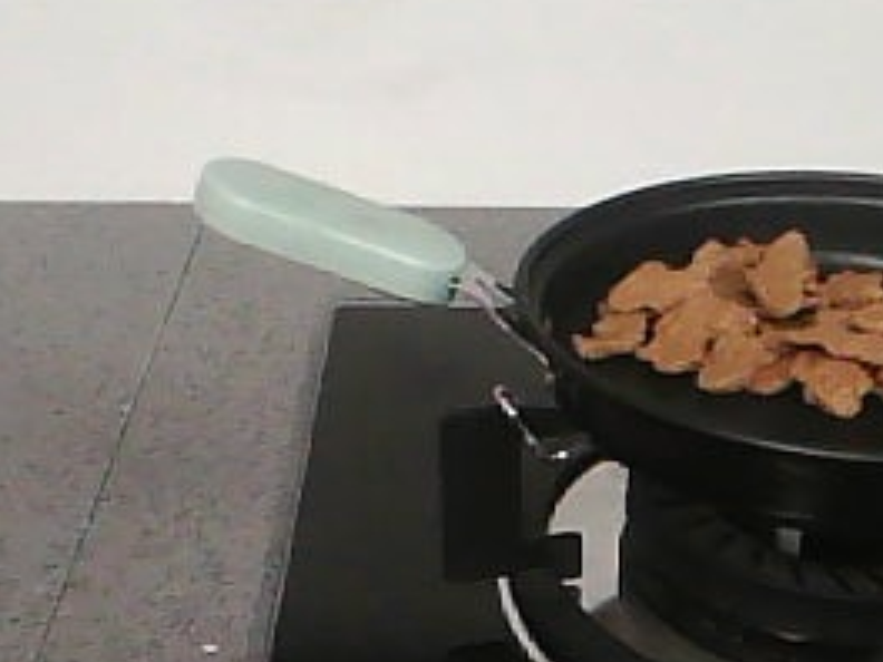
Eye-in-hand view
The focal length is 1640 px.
[request] The pale green handle — how long is it?
[reply] 6.4cm.
[request] I want to know how far the meat is from the camera.
[reply] 40.5cm.
[request] Estimate the camera's range to the pale green handle.
[reply] 37.3cm.
[request] The meat @ (847, 339) is how far from the pale green handle @ (332, 232)?
[reply] 13.1cm.
